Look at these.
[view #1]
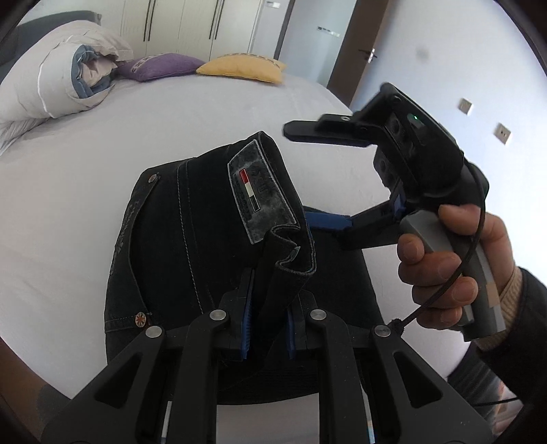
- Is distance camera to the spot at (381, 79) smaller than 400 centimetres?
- yes
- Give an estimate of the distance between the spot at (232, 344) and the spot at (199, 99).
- approximately 83.6 centimetres
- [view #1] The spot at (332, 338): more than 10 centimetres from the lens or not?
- no
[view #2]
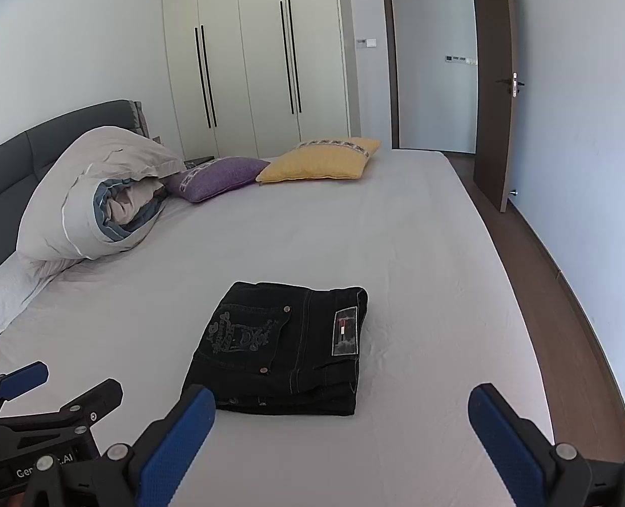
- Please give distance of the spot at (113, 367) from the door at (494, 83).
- approximately 271.2 centimetres
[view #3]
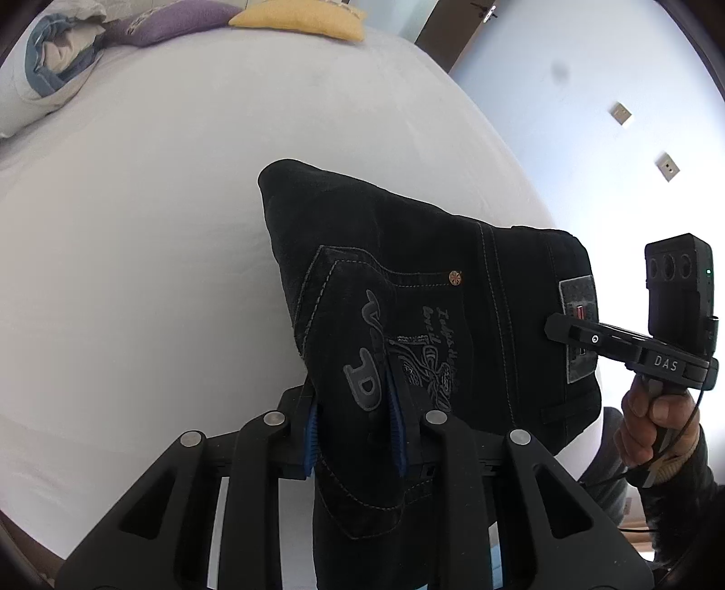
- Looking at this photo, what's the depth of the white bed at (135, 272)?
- approximately 20.5 centimetres
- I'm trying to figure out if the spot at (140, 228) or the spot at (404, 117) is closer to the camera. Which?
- the spot at (140, 228)
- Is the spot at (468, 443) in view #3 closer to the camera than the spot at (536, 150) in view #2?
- yes
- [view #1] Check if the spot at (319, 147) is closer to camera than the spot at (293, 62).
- yes
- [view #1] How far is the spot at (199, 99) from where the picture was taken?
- approximately 68.1 centimetres
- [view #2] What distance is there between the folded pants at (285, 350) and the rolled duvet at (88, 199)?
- approximately 83.7 centimetres
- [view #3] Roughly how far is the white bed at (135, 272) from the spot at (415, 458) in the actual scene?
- approximately 27.5 centimetres
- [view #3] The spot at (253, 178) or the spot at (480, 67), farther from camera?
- the spot at (480, 67)
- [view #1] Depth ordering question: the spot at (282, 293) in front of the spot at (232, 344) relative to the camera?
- no
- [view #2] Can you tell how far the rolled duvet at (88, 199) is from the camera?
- approximately 79.1 centimetres
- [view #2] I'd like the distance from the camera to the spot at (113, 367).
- approximately 49.2 centimetres
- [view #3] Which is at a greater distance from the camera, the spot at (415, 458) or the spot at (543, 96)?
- the spot at (543, 96)
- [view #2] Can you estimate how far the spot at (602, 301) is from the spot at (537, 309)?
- approximately 35.3 centimetres
